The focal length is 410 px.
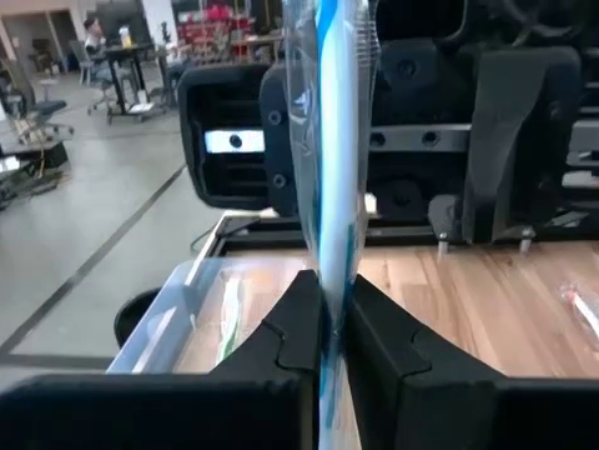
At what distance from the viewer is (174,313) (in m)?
0.437

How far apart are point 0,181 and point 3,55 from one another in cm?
242.4

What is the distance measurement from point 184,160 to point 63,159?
1486 mm

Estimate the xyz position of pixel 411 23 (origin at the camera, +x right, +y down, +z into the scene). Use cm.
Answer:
(4.4, -8.0, 16.1)

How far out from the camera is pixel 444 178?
16.8cm

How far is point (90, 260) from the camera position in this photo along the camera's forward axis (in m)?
2.479

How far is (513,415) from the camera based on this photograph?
3.5 cm

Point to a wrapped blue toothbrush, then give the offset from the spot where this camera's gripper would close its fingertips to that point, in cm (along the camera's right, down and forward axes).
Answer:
(332, 164), offset (-0.2, -3.2, -3.0)

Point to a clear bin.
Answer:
(174, 328)

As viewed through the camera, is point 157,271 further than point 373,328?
Yes

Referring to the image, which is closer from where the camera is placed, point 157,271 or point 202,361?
point 202,361

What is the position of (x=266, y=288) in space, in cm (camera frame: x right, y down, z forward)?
(-4.1, 7.7, 49.2)

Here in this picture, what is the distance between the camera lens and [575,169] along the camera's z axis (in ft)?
0.508

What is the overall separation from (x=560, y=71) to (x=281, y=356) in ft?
0.406

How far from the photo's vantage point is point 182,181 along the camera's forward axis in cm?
355.8

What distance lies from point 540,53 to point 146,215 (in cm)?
312.4

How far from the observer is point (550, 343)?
396 mm

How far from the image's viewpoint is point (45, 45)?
529.6cm

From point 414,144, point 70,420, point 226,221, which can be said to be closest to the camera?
point 70,420
